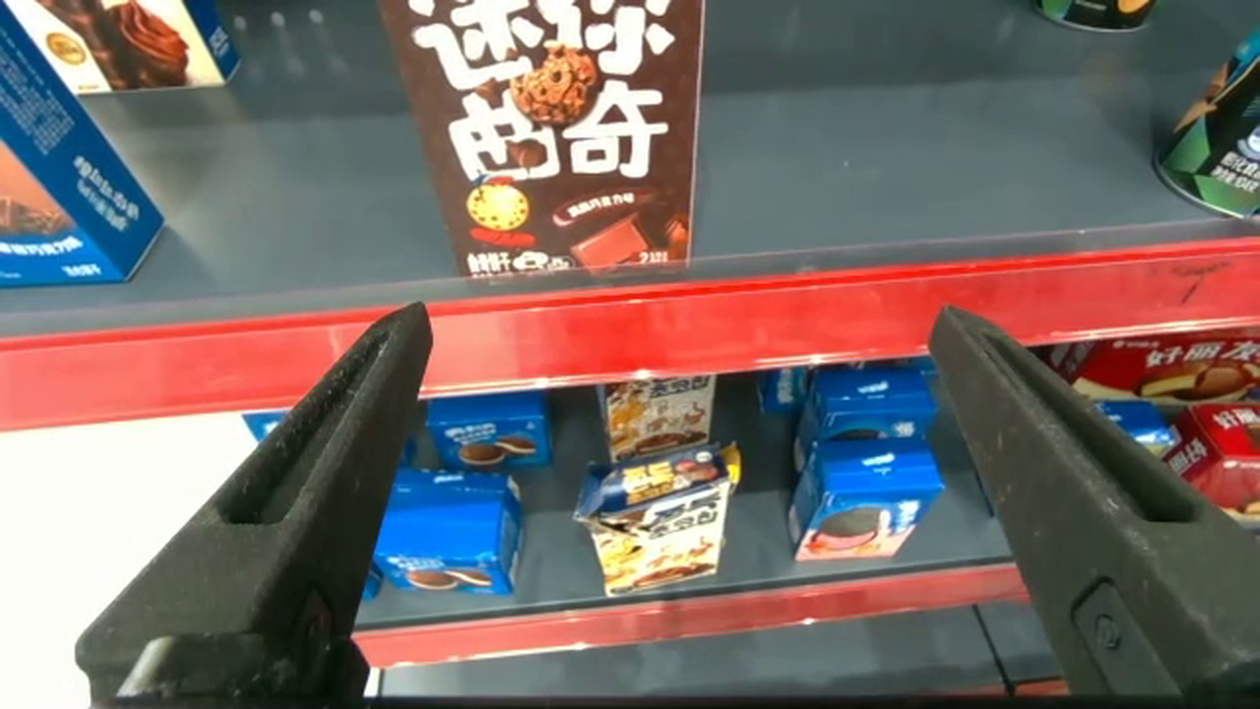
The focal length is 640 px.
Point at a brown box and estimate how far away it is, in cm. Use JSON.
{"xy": [552, 128], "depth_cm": 20.8}
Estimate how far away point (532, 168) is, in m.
0.219
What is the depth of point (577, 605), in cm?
58.8
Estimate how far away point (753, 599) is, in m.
0.594
